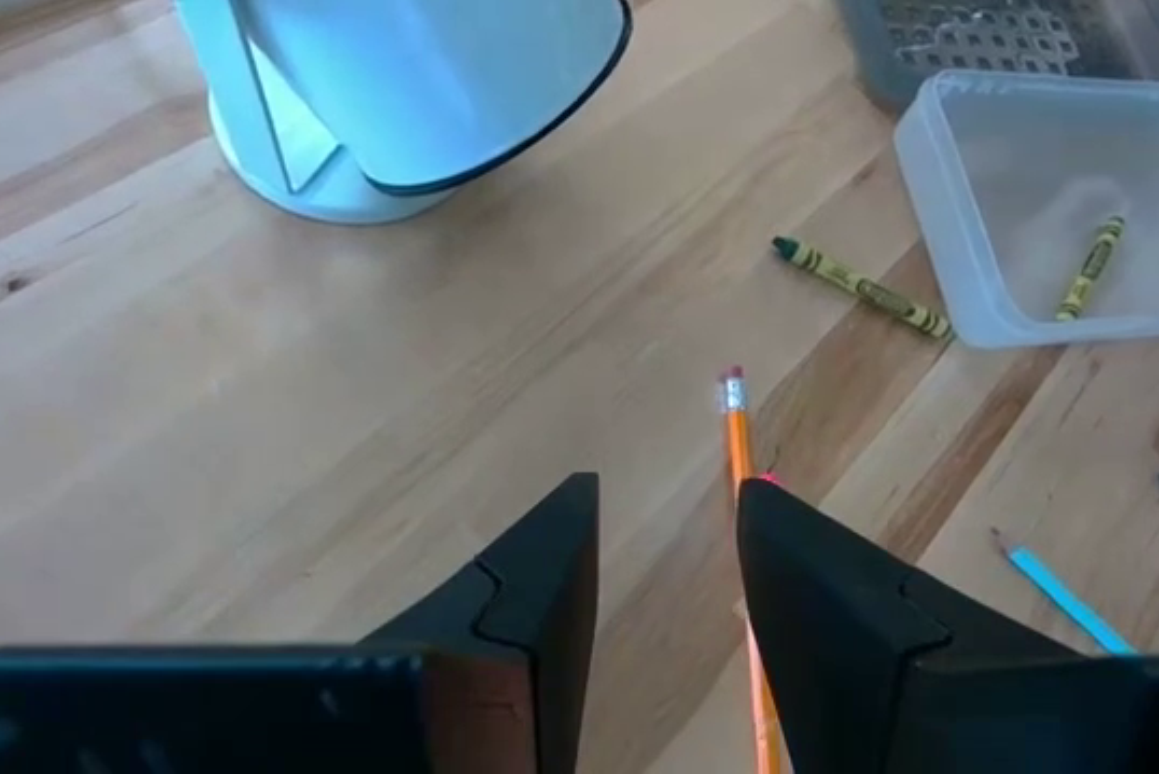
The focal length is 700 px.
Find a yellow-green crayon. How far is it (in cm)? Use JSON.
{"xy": [800, 255], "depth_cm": 31.4}
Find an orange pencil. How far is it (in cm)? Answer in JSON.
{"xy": [733, 382], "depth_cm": 28.4}
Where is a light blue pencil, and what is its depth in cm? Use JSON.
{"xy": [1022, 557], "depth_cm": 28.7}
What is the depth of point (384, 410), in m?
0.25
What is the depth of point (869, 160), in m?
0.35
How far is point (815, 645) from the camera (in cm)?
7.9
